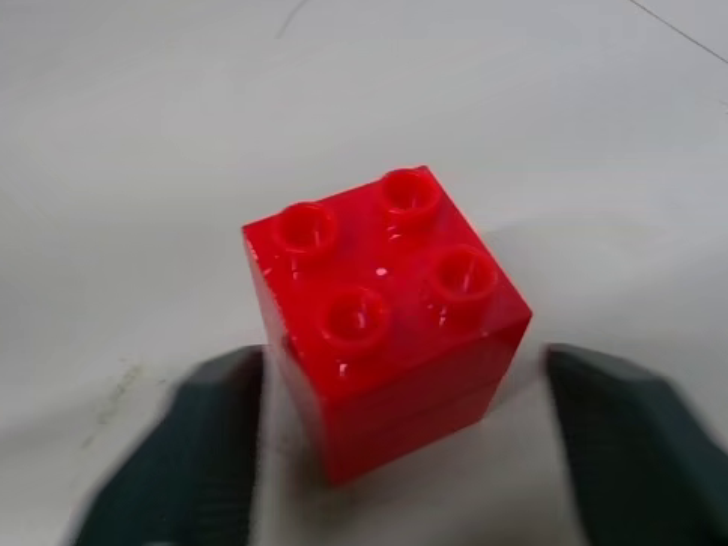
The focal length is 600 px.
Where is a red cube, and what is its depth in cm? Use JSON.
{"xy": [387, 316], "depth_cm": 7.8}
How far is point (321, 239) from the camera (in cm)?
9.2
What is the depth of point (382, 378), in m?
0.079
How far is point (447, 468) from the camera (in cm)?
10.3
